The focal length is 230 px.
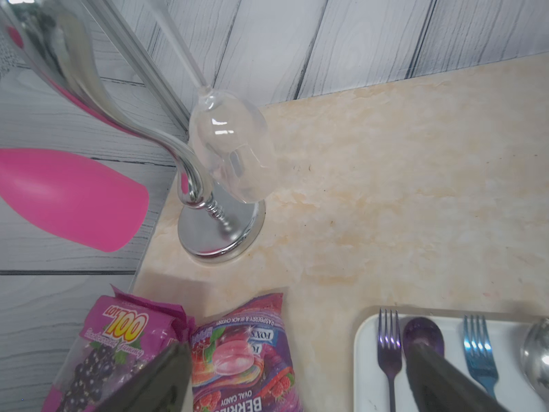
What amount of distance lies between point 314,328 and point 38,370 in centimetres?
36.2

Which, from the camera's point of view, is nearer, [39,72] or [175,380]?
[175,380]

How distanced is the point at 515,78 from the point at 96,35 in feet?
2.32

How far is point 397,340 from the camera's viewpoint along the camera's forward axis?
223 millimetres

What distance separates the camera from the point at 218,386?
242 millimetres

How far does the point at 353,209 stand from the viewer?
0.33m

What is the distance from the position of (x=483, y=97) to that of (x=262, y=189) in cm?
39.4

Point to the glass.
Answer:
[234,153]

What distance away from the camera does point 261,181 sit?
24.2 cm

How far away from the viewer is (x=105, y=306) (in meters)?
0.30

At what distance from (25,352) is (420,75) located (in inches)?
28.81

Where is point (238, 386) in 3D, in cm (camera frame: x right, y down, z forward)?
(-3.7, 17.6, 23.5)

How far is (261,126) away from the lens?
205 mm

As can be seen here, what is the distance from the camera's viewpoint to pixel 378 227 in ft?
0.99

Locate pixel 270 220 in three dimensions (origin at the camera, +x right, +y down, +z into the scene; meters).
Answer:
(-0.005, 0.022, 0.362)

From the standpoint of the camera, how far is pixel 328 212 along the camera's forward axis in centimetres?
33.8

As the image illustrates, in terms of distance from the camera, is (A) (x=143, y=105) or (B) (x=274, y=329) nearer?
(B) (x=274, y=329)
